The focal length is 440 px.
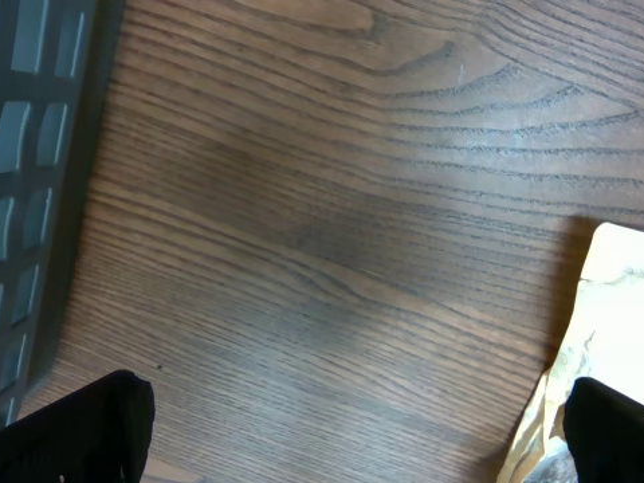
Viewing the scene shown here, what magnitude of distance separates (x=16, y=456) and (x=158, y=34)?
0.685 ft

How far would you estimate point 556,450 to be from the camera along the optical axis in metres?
0.222

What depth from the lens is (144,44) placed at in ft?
0.732

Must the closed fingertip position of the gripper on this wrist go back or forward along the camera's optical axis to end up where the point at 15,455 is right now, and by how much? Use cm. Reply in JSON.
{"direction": "back", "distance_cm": 3.0}

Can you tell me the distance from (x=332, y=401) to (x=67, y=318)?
0.162 metres

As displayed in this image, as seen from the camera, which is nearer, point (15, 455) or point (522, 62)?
point (15, 455)

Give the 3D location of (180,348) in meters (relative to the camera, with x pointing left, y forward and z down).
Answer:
(0.082, 0.259, 0.062)

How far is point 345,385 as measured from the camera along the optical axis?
9.87 inches

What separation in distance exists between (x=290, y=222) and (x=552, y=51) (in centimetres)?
15.3

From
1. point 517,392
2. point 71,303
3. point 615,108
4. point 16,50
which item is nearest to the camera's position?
point 16,50

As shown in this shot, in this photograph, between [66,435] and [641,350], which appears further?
[641,350]

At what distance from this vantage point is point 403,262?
0.230 metres

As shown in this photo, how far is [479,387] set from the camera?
0.240 metres

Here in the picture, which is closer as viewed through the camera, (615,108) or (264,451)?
(615,108)

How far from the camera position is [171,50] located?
0.222 meters

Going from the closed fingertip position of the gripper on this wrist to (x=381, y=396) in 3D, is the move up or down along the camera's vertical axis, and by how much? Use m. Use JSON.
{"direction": "down", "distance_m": 0.056}

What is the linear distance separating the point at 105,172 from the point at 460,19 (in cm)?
19.7

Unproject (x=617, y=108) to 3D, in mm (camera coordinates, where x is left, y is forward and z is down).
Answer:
(-143, 199, -65)

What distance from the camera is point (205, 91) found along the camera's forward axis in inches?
8.83

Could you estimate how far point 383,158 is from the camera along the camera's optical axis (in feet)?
0.721

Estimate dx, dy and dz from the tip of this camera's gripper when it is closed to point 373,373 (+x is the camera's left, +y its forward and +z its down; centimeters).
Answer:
(-2.3, 15.2, 4.1)

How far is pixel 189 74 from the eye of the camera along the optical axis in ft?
0.733

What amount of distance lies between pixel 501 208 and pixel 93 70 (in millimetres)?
208

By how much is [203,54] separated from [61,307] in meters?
0.161

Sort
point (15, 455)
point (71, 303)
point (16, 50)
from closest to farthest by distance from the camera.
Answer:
point (15, 455)
point (16, 50)
point (71, 303)

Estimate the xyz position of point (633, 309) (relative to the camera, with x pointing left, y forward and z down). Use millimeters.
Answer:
(-158, 207, 34)

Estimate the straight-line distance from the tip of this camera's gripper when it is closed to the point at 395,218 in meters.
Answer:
0.142
